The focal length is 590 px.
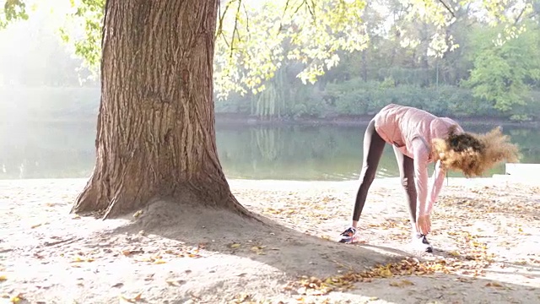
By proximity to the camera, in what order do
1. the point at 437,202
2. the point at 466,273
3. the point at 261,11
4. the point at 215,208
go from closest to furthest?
the point at 466,273, the point at 215,208, the point at 437,202, the point at 261,11

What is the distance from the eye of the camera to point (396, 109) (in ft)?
16.7

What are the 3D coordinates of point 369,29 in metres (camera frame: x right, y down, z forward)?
(7.46, -9.09, 44.00)

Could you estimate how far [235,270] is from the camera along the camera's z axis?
4016 millimetres

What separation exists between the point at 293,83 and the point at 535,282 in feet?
126

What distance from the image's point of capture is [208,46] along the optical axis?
17.5ft

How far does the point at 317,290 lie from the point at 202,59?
7.99 feet

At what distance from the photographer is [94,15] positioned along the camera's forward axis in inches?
344

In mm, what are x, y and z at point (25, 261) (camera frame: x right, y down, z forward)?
(-1763, 789, 4258)

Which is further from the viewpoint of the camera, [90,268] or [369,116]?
[369,116]

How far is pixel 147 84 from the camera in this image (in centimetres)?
512

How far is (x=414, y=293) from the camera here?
3.74m

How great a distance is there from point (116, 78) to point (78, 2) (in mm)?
4668

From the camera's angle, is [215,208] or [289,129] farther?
[289,129]

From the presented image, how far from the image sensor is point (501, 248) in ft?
18.0

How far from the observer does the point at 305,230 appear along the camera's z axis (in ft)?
18.9

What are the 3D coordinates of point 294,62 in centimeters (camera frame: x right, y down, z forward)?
(163, -604, 4003)

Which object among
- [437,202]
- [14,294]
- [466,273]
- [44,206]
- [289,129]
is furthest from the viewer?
[289,129]

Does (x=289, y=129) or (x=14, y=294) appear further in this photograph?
(x=289, y=129)

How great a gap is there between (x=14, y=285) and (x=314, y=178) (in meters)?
16.4

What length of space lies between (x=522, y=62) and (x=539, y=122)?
15.7ft

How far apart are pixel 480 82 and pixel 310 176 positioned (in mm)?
25931

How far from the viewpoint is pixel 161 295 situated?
3.64m
